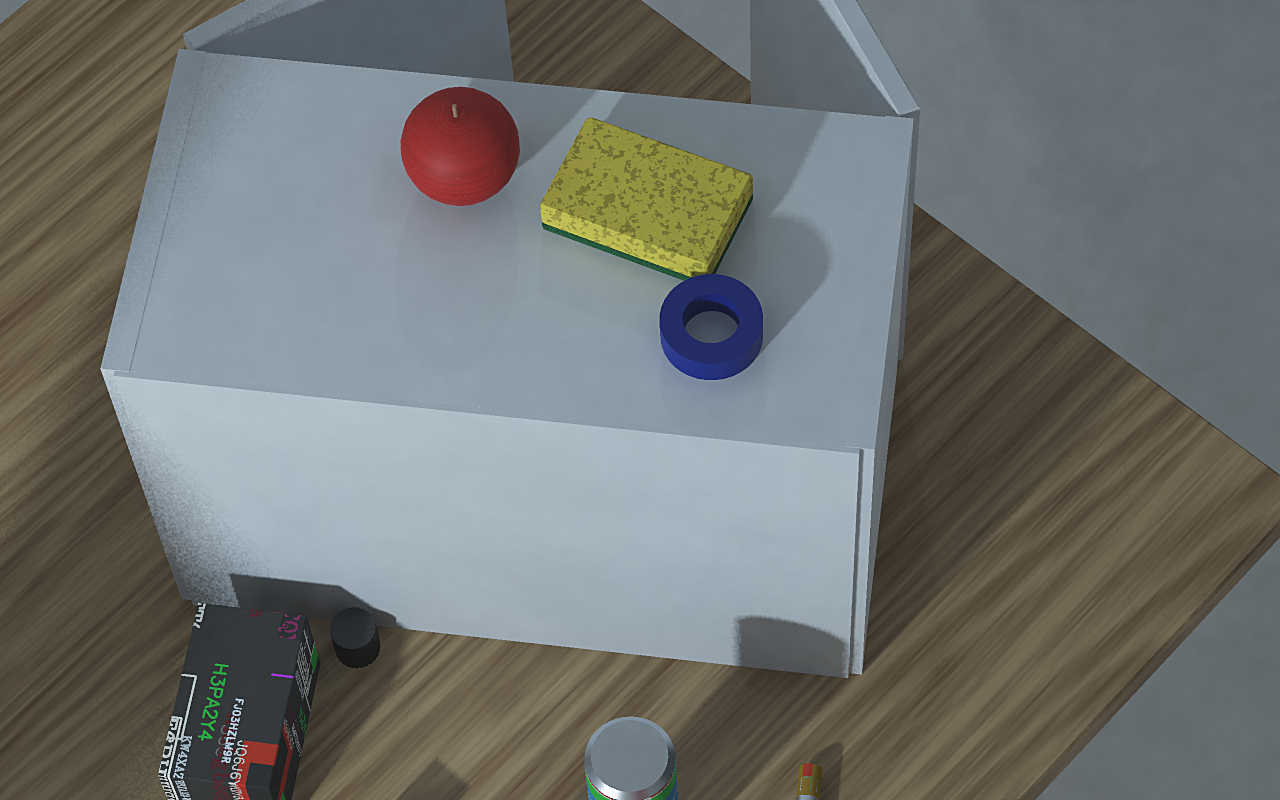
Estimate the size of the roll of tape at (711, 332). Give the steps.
Physical span ≈ 6.2 cm
Edges: (711, 274), (711, 379)
Apparent span = 379 - 274 = 105 px
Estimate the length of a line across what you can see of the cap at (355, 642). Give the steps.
Physical span ≈ 3.9 cm
Edges: (347, 608), (362, 667)
Apparent span = √((362 - 347)² + (667 - 608)²) = 61 px
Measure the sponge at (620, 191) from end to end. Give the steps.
Physical span ≈ 10.8 cm
Edges: (559, 169), (734, 233)
Apparent span = √((734 - 559)² + (233 - 169)²) = 186 px
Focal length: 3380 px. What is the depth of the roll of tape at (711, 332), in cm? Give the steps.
Depth = focal length × physical span / apparent span = 3380 × 6.2 / 105 = 199.6 cm
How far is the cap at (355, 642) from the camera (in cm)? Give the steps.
Depth = focal length × physical span / apparent span = 3380 × 3.9 / 61 = 216.1 cm
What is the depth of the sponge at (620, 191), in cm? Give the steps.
Depth = focal length × physical span / apparent span = 3380 × 10.8 / 186 = 196.3 cm
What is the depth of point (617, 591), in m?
2.060
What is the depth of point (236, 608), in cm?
208.2
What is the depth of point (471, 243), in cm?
193.8
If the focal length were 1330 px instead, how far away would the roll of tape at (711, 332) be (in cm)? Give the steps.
Depth = focal length × physical span / apparent span = 1330 × 6.2 / 105 = 78.5 cm
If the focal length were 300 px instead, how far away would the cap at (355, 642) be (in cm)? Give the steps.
Depth = focal length × physical span / apparent span = 300 × 3.9 / 61 = 19.2 cm
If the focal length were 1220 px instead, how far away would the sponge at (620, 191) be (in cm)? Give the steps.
Depth = focal length × physical span / apparent span = 1220 × 10.8 / 186 = 70.8 cm
